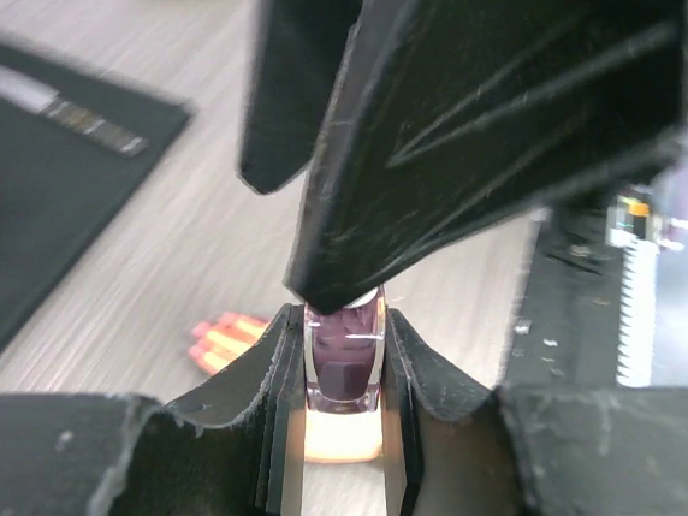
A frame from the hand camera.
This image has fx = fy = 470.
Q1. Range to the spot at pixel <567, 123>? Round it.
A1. 9 centimetres

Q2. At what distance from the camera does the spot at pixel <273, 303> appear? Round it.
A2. 41 centimetres

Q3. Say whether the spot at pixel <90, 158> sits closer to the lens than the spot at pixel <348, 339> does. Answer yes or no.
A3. No

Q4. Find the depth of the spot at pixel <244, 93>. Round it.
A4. 54 centimetres

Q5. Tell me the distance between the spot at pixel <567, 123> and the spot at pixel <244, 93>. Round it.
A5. 50 centimetres

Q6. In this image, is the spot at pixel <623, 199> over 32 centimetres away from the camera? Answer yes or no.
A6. Yes

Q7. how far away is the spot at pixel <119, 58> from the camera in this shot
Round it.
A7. 54 centimetres

